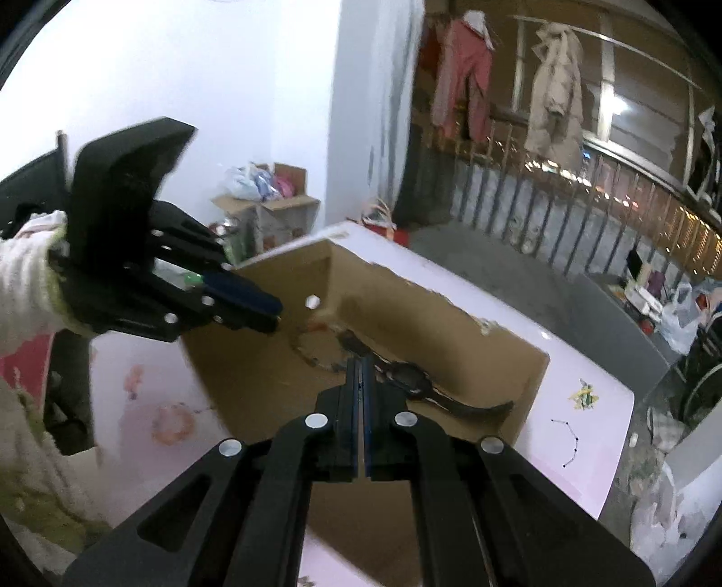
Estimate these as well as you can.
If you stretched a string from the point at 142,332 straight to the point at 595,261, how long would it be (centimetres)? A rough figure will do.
228 centimetres
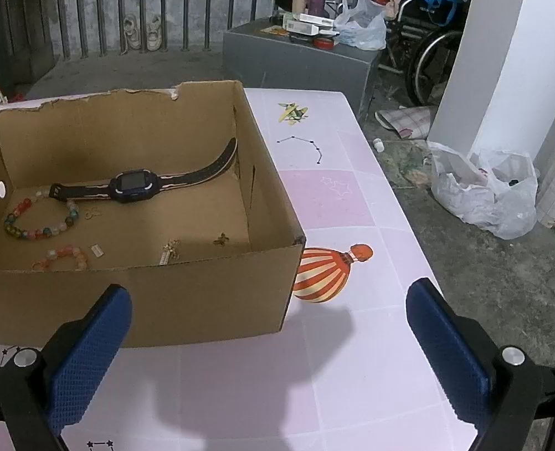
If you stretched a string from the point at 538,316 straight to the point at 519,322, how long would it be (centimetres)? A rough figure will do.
10 centimetres
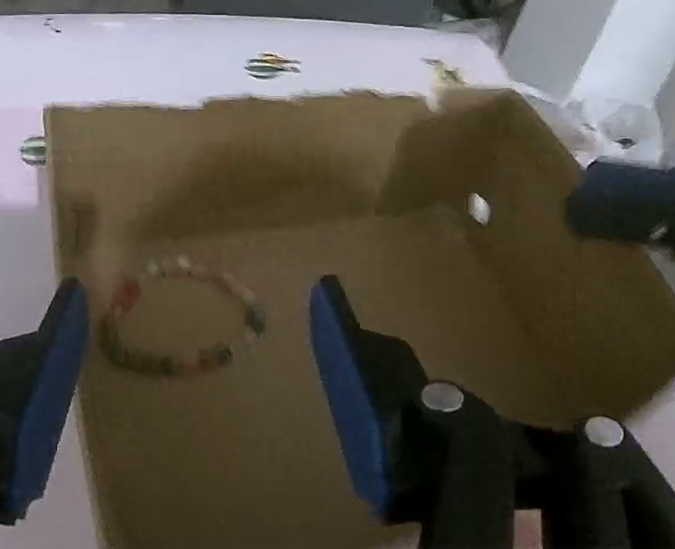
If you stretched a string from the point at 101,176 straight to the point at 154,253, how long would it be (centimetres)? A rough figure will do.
7 centimetres
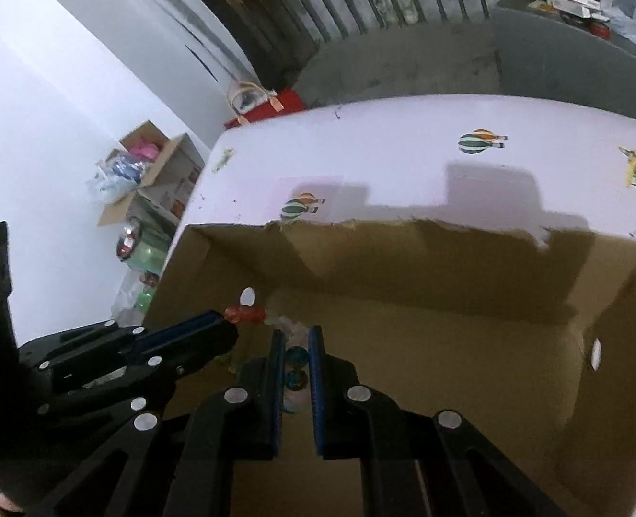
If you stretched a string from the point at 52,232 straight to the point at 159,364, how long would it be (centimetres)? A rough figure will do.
150 centimetres
